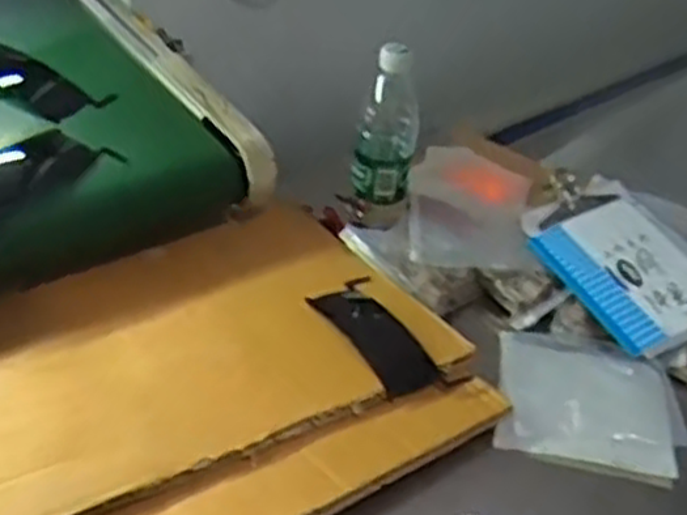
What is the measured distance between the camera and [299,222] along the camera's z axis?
0.996 metres

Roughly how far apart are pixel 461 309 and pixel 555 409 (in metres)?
0.174

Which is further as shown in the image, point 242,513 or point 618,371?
point 618,371

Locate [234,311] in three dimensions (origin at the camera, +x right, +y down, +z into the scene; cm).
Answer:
(-10.2, 5.1, 88.2)

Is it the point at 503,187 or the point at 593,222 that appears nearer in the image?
the point at 593,222

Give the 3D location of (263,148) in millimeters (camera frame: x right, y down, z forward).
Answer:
(-83, -113, 969)

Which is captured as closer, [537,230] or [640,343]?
[640,343]

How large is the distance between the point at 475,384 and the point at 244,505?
0.245m

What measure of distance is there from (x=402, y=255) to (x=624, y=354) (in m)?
0.237

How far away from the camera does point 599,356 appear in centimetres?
89.4

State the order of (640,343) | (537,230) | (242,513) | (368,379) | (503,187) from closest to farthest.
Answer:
(242,513) < (368,379) < (640,343) < (537,230) < (503,187)

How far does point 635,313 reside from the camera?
90.8 cm

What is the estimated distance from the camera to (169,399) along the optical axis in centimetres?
75.1

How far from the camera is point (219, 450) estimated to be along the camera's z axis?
724 mm

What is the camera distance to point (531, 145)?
8.306ft

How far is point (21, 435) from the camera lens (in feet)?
2.287

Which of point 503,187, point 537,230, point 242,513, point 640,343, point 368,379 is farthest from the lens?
point 503,187

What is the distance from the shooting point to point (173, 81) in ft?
3.358

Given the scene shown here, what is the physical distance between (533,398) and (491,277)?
0.178 m

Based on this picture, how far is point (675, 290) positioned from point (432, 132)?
0.441 metres

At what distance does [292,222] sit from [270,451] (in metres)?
0.325

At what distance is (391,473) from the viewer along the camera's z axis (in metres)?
0.745

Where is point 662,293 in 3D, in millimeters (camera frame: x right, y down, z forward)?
(315, 35, 925)
